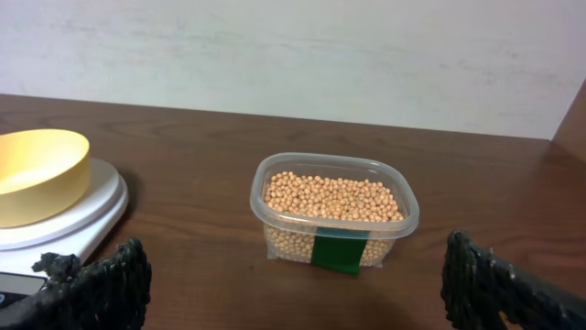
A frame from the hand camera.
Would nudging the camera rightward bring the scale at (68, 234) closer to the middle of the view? no
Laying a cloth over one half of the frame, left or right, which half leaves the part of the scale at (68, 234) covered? left
